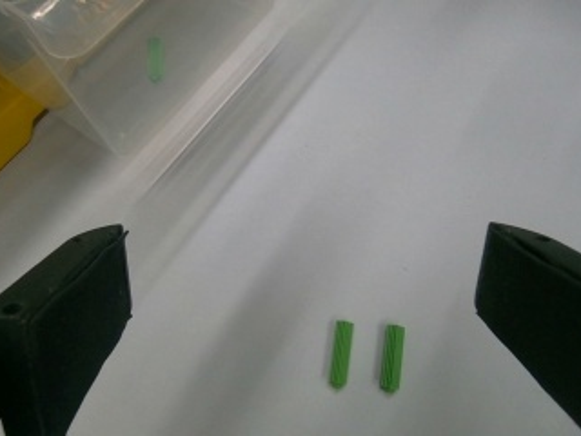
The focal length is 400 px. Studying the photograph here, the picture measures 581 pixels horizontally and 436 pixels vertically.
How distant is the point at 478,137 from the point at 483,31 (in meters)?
0.071

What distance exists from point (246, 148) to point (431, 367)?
12.8 cm

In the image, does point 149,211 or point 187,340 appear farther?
point 149,211

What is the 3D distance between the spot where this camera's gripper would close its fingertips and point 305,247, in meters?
0.064

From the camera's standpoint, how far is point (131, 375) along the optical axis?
156 mm

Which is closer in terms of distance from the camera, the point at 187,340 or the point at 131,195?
the point at 187,340

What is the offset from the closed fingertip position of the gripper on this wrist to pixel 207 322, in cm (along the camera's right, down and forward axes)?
(-3.6, 3.7, 5.1)

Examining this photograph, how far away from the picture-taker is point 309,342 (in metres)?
0.162

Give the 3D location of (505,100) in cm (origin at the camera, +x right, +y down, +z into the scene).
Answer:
(10.9, -6.0, 20.8)

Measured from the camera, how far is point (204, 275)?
6.78 inches

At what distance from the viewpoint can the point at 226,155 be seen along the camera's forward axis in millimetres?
196

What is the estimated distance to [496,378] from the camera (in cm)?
15.8

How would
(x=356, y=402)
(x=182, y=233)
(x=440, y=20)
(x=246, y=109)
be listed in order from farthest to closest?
1. (x=440, y=20)
2. (x=246, y=109)
3. (x=182, y=233)
4. (x=356, y=402)

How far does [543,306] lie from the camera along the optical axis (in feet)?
0.261

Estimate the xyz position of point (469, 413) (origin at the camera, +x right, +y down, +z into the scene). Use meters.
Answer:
(0.067, 0.074, 0.153)

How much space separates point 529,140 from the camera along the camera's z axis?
0.652ft

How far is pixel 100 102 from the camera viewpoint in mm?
207

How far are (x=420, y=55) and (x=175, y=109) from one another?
136 millimetres

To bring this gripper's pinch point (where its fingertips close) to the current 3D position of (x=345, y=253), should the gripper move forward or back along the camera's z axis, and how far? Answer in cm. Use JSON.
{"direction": "forward", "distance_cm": 6.3}

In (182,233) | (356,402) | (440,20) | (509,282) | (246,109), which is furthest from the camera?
(440,20)

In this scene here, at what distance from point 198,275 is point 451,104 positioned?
0.152m

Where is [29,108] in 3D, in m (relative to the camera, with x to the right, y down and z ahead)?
(-0.132, -0.056, 0.189)

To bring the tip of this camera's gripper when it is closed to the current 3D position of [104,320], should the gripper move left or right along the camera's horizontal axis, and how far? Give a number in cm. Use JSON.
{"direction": "left", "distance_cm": 3.8}

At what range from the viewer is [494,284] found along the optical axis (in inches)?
3.63

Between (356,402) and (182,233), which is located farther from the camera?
(182,233)

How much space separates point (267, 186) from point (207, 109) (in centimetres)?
5.6

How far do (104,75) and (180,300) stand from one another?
13.8 cm
